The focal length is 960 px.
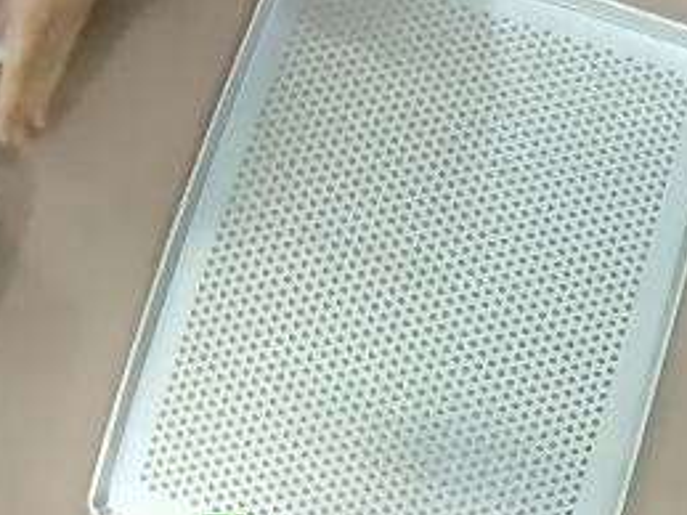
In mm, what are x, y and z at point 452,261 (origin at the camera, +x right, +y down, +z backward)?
(65, 2, -576)

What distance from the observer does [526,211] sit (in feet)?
1.890

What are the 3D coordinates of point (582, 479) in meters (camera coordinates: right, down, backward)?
(0.139, 0.133, -0.548)

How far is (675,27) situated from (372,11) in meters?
0.194

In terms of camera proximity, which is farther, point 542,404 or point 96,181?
point 96,181

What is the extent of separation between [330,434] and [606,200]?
0.220 metres

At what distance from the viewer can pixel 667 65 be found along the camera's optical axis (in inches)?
22.87

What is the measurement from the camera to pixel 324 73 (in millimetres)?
602

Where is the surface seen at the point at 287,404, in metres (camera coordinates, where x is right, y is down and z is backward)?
(-0.035, 0.088, -0.573)

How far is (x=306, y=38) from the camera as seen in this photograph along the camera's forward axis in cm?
60.6

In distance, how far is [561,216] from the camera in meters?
0.574

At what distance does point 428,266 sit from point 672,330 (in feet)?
0.500

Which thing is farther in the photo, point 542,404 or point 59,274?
point 59,274

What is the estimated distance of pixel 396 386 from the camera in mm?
569

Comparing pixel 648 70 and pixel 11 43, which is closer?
pixel 11 43

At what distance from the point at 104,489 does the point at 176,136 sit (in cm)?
22.4

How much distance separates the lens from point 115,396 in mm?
586

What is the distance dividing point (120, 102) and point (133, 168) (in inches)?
1.81

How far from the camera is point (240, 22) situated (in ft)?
2.014

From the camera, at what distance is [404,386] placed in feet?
1.864

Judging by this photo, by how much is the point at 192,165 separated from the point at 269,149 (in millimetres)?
50
